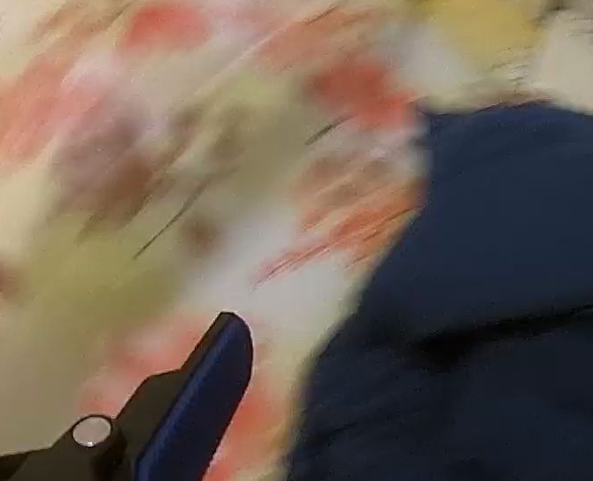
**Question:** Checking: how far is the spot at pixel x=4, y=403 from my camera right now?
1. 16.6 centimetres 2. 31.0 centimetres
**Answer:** 1

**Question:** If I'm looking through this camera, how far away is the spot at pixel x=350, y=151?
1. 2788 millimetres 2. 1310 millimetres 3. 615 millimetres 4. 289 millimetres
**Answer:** 4

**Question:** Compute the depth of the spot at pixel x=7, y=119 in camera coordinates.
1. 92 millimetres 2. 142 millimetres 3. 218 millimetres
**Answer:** 3

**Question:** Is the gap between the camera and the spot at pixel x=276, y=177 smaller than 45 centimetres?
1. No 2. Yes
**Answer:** 2

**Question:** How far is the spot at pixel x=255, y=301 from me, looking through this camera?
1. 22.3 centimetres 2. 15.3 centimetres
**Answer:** 1

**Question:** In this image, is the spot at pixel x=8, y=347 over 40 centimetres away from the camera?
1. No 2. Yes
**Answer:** 1

